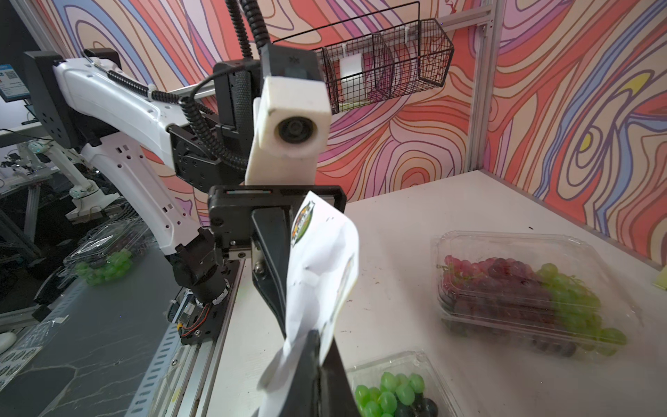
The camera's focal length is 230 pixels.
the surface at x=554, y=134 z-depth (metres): 0.517
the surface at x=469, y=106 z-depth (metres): 0.689
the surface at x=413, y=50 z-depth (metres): 0.578
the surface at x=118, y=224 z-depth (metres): 0.728
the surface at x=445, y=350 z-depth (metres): 0.331
